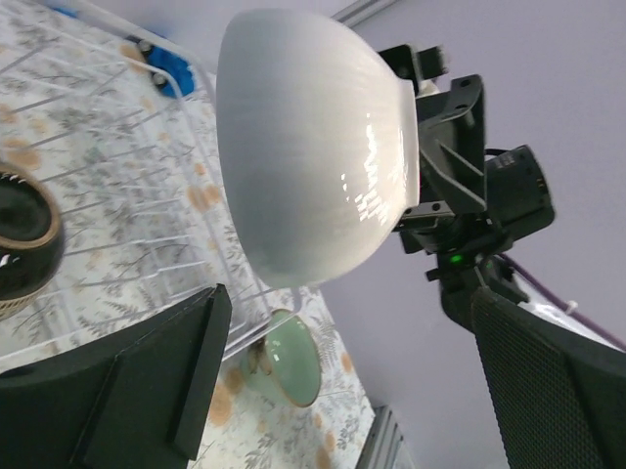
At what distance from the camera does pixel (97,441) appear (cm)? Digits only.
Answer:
7.6
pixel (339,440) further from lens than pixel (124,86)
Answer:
Yep.
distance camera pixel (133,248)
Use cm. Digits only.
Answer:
45.0
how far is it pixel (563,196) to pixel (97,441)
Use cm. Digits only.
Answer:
79.0
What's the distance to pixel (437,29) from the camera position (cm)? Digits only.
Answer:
73.1
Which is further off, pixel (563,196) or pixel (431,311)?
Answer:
pixel (431,311)
